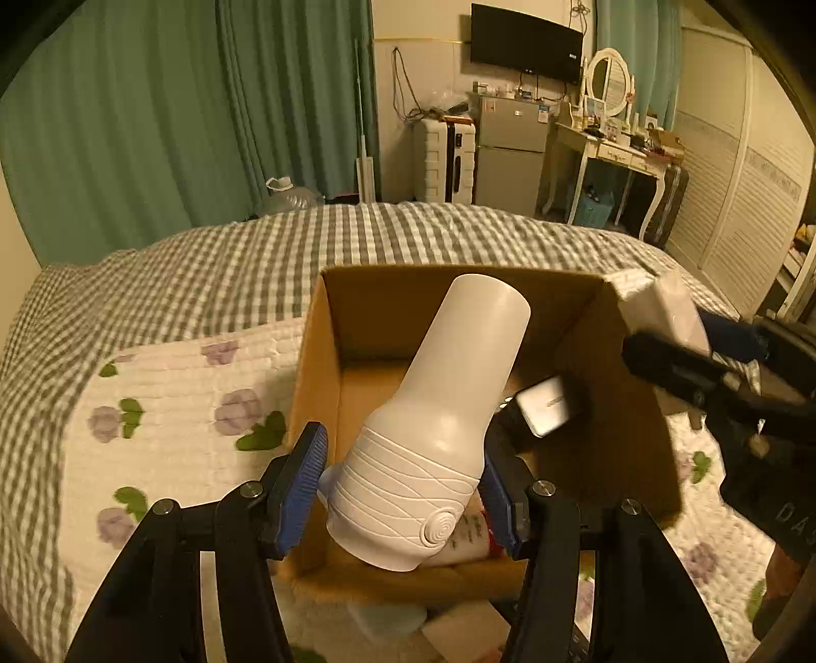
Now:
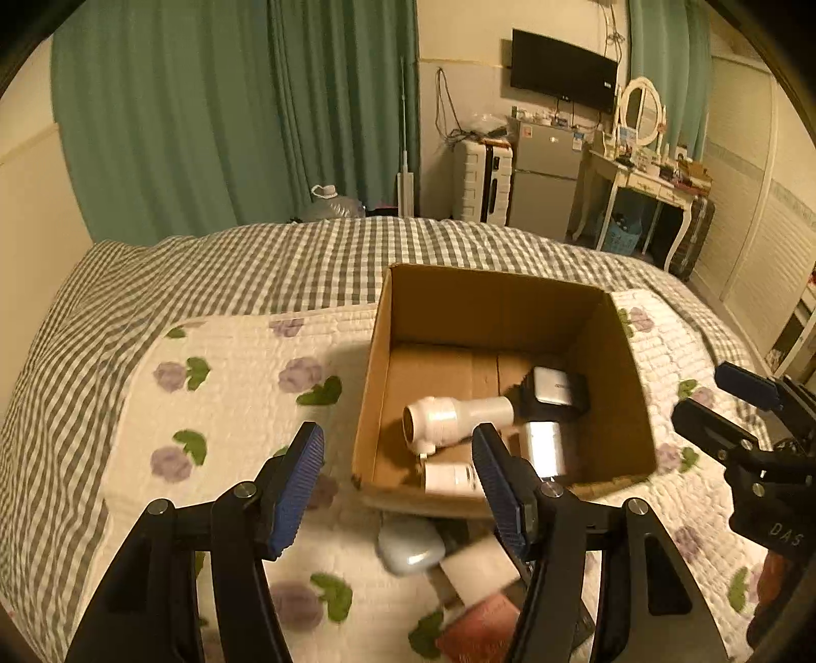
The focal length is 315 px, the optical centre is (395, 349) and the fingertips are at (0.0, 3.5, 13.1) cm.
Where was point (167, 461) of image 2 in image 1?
[111, 524]
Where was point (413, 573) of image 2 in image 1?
[391, 638]
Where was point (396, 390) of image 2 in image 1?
[350, 421]
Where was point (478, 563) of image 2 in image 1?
[464, 624]
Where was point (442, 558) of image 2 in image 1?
[423, 623]
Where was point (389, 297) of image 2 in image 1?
[326, 308]
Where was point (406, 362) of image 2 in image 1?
[362, 385]
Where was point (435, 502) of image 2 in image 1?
[405, 580]
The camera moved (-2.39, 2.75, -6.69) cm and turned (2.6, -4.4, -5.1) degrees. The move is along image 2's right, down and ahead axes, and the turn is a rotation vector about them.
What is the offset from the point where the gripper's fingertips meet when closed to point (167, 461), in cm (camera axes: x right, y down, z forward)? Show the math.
Same point in image 1: (111, 524)
Lens distortion: too large to triangulate
Depth ≈ 23.5 cm
Right of the camera ≈ -22.6 cm
Down from the camera ≈ 11.0 cm
From the fingertips = (right, down, depth) − fingertips = (-22.6, 11.0, 23.5) − (0.0, 3.5, 13.1) = (-22.6, 7.5, 10.4) cm
Between the fingers? no
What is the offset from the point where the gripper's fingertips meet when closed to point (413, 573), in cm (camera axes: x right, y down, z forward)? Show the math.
Same point in image 1: (391, 638)
Lens distortion: too large to triangulate
Depth ≈ 21.0 cm
Right of the camera ≈ 1.5 cm
Down from the camera ≈ 18.4 cm
From the fingertips = (right, down, depth) − fingertips = (1.5, 18.4, 21.0) − (0.0, 3.5, 13.1) = (1.5, 14.9, 7.9) cm
Between the fingers? no
